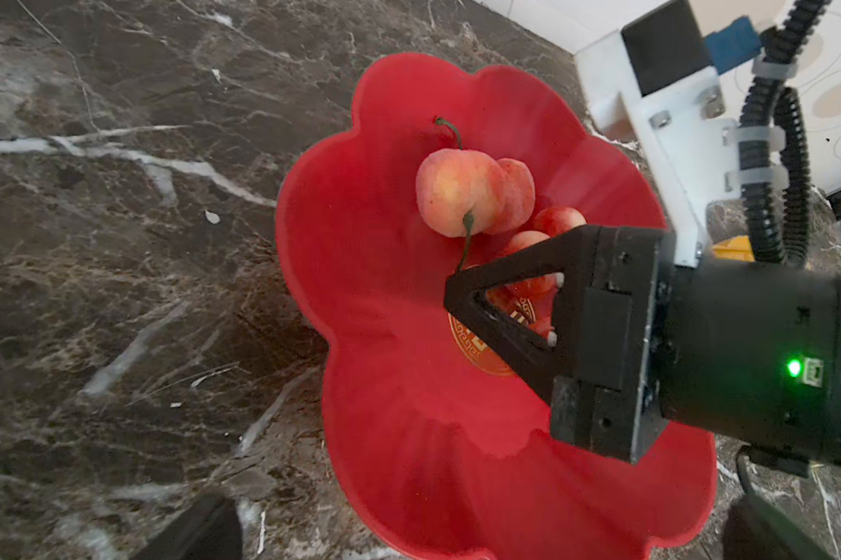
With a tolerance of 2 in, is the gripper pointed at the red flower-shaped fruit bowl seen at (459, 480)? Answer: no
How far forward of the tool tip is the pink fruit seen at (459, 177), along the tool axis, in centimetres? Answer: approximately 16.8 cm
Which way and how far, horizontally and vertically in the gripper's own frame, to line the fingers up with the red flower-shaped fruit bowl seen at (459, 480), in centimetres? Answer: left 0.8 cm and down 9.2 cm
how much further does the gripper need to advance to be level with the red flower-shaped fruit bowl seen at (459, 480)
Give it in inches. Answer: approximately 3.3 in
